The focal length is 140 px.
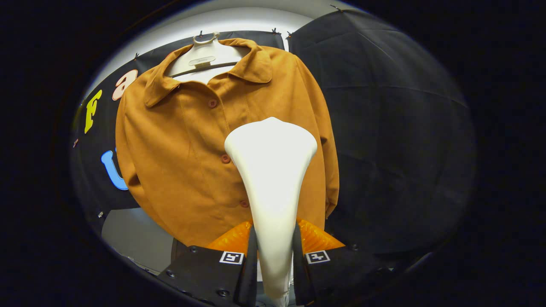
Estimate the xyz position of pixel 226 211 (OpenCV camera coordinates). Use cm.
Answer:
(-8.9, 10.8, 22.5)

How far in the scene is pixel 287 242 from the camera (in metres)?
0.099

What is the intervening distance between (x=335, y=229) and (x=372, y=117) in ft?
2.673

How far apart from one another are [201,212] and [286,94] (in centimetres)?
28.7

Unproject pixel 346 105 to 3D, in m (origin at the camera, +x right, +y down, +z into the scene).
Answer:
(0.348, -0.304, 0.579)

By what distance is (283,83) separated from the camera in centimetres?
21.8

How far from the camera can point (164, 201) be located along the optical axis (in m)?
0.179

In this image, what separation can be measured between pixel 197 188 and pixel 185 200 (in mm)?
38

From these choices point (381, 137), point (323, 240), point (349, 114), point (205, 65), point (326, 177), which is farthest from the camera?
point (349, 114)

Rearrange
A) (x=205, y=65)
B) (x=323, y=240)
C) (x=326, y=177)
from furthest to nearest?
1. (x=326, y=177)
2. (x=205, y=65)
3. (x=323, y=240)

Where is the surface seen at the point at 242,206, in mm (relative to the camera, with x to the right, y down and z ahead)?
(-59, 97, 233)

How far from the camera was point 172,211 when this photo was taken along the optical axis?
0.186 meters

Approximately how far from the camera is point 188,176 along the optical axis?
195mm

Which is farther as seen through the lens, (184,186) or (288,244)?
(184,186)

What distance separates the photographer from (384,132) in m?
0.433

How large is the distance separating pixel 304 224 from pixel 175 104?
0.257 metres

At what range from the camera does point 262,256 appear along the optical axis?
0.313ft

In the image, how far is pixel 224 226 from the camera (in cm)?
22.7

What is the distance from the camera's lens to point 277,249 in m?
0.096

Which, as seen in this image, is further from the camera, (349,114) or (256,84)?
(349,114)

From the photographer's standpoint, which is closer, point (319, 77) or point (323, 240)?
point (323, 240)

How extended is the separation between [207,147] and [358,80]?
678 millimetres

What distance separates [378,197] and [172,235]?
0.752m
